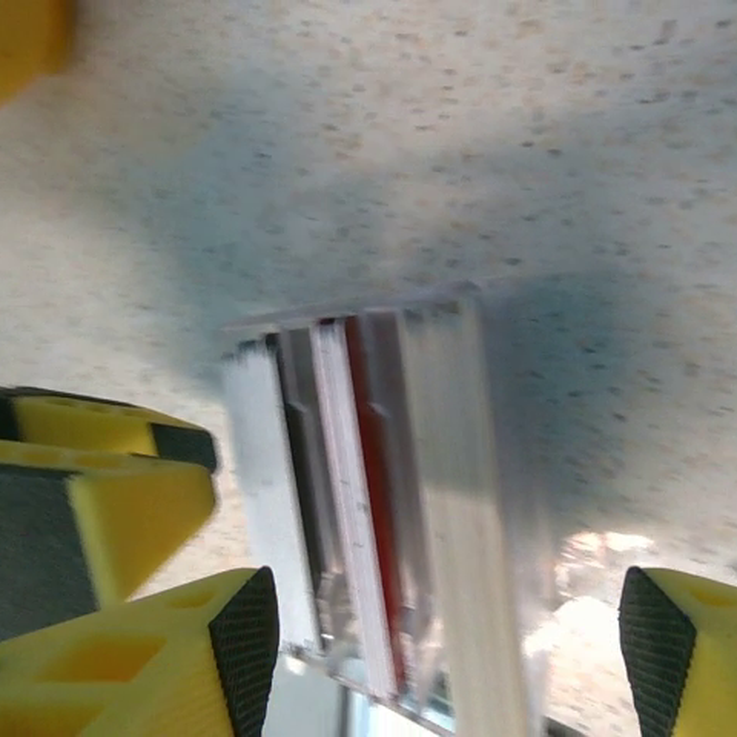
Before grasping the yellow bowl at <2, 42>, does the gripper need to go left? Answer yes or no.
Yes.

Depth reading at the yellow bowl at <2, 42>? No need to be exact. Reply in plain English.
The depth is 236 millimeters.

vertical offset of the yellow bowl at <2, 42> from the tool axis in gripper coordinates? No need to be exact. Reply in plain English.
It's 86 millimeters up in the gripper's frame.

